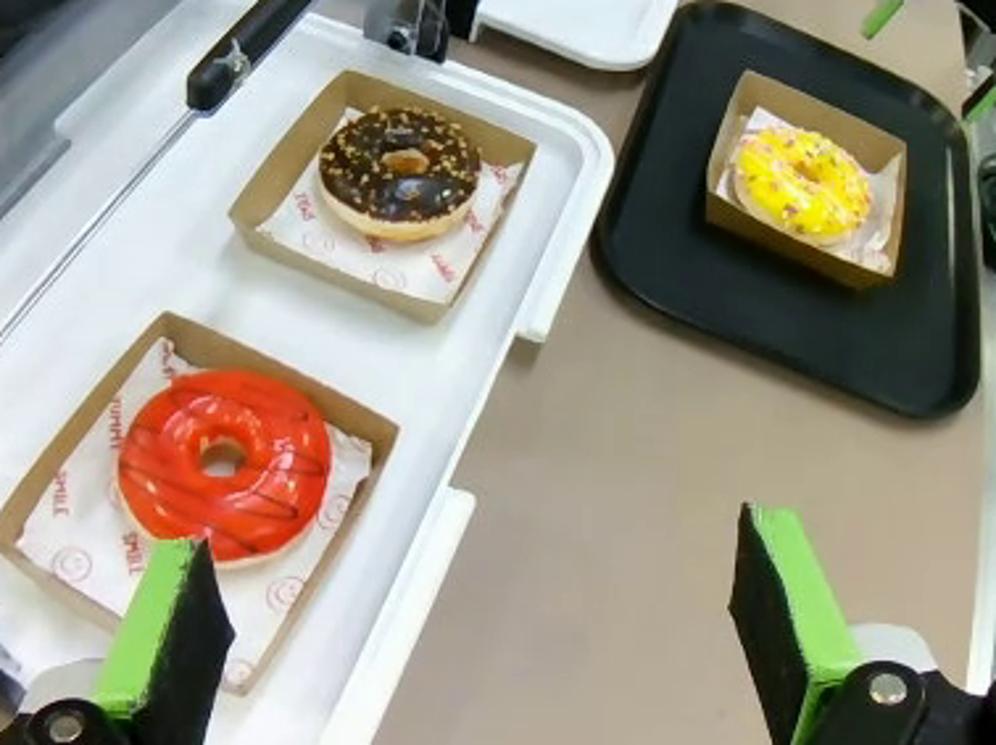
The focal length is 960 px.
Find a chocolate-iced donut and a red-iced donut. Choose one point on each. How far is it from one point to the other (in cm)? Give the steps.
Chocolate-iced donut: pixel (399, 167), depth ~ 55.0 cm
Red-iced donut: pixel (251, 509), depth ~ 39.9 cm
Gap across the image ~ 17.2 cm
Depth gap = 55.0 - 39.9 = 15.1 cm
Straight-line distance = sqrt(gap across the image**2 + depth gap**2) = sqrt(17.2**2 + 15.1**2) = 22.9 cm
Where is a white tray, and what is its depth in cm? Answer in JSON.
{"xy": [285, 743], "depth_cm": 35.9}
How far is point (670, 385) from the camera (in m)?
0.508
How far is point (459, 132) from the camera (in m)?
0.573
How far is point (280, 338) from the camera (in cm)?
48.7
